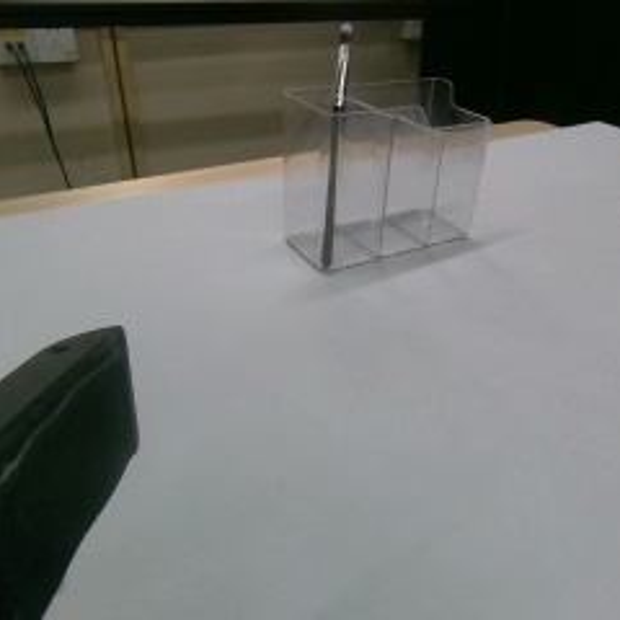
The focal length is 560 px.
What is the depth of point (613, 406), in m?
0.267
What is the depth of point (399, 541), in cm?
20.2
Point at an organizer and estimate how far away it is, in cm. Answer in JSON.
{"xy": [404, 138], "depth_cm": 33.4}
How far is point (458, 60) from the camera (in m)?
1.466
